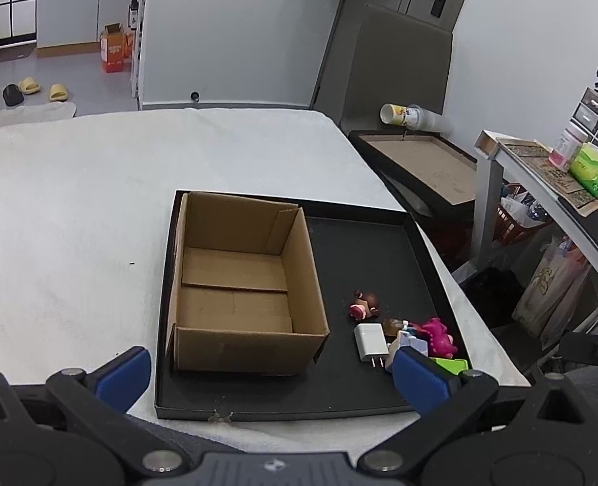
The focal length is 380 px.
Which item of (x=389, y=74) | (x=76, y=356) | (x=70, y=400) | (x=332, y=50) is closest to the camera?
(x=70, y=400)

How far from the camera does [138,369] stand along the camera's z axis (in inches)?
4.59

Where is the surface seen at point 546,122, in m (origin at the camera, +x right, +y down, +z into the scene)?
(0.704, -0.346, 0.866)

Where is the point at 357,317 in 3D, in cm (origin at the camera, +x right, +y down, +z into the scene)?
(8.0, 10.1, 50.6)

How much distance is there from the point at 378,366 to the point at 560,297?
22.62 inches

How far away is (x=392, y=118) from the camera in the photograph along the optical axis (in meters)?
1.069

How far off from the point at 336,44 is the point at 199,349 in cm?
181.2

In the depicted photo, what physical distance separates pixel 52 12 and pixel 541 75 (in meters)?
2.947

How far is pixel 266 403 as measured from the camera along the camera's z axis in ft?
1.297

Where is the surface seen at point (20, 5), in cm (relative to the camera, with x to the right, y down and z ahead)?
(-226.4, -204.7, 203.9)

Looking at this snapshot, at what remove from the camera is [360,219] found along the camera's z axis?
66.4cm

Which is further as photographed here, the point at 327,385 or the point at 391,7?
the point at 391,7

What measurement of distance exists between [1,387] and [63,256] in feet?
1.553

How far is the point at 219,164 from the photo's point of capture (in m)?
0.711

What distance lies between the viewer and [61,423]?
0.073 metres

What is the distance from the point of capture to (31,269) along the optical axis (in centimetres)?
43.0

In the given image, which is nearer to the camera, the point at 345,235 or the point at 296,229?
the point at 296,229

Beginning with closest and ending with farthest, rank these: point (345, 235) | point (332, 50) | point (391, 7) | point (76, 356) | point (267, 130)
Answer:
1. point (76, 356)
2. point (345, 235)
3. point (267, 130)
4. point (391, 7)
5. point (332, 50)

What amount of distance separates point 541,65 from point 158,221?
107.2cm

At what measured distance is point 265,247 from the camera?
20.87 inches

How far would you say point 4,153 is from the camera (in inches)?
23.55

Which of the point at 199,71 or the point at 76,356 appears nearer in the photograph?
the point at 76,356

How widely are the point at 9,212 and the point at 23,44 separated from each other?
3.067 metres
